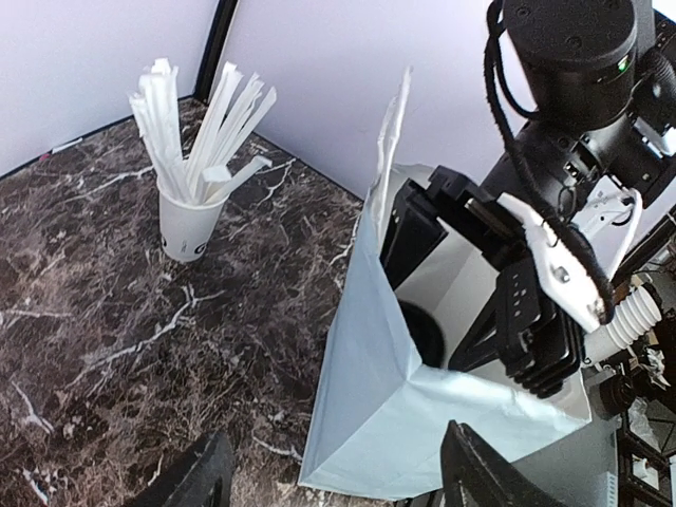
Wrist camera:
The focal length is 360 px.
The camera sees pixel (x=520, y=318) at a depth of 11 centimetres.
Measured point to point, the bag @ (x=412, y=412) and pixel (x=86, y=35) are 66 centimetres apart.
From pixel (x=96, y=143) to pixel (x=236, y=486) it is 57 centimetres.
Of pixel (x=546, y=31) and the bag @ (x=412, y=412), the camera is farther from the bag @ (x=412, y=412).
Pixel (x=519, y=72) appears at a camera distance of 51 centimetres.
